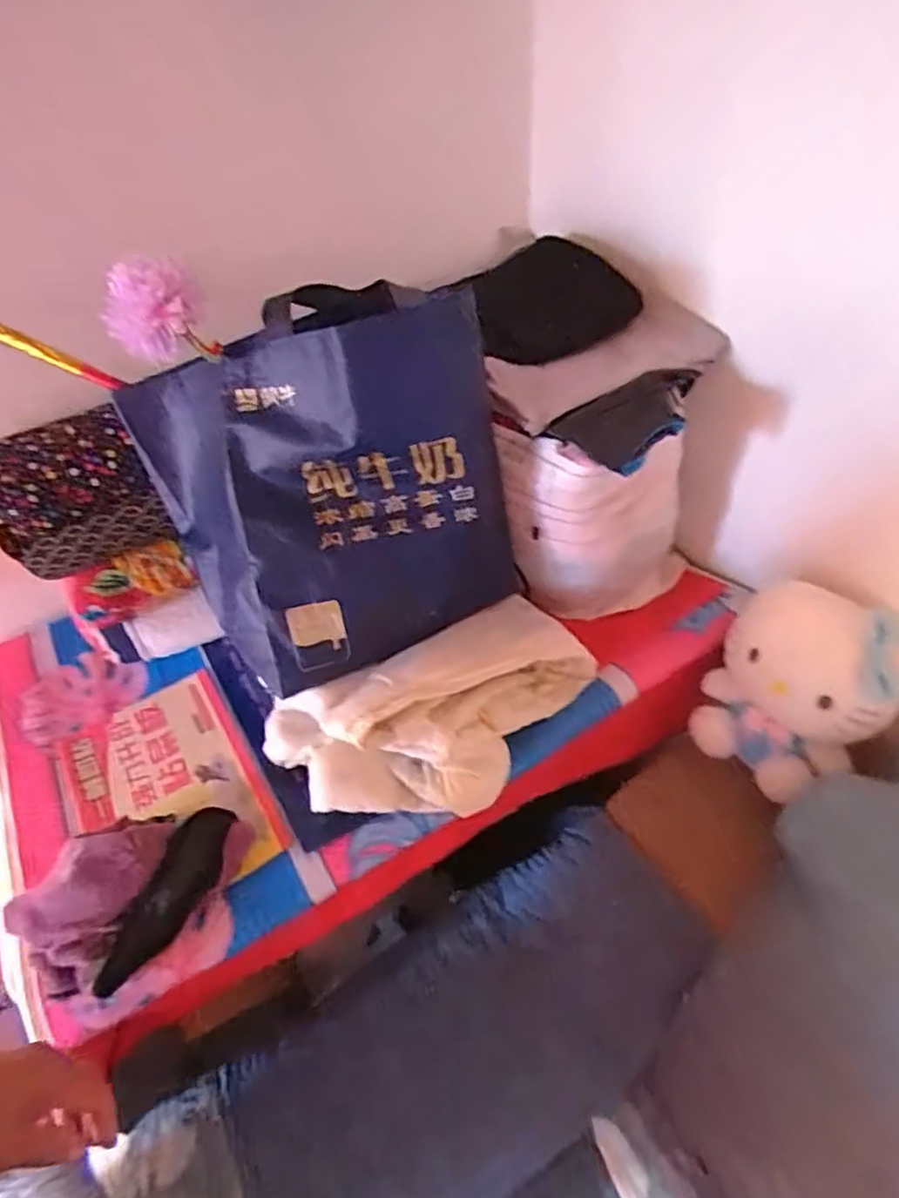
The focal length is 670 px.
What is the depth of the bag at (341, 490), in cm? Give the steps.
Opposite edges: (269, 301), (429, 637)
True size: about 33.7 cm
Size in the image = sqrt((429 - 269)^2 + (637 - 301)^2) = 372 px
Depth = focal length * true size / size in the image = 670 * 33.7 / 372 = 60.7 cm
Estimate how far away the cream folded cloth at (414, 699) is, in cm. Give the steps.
Opposite edges: (309, 789), (595, 660)
True size: about 29.3 cm
Size in the image = sqrt((595 - 309)^2 + (789 - 660)^2) = 314 px
Depth = focal length * true size / size in the image = 670 * 29.3 / 314 = 62.5 cm
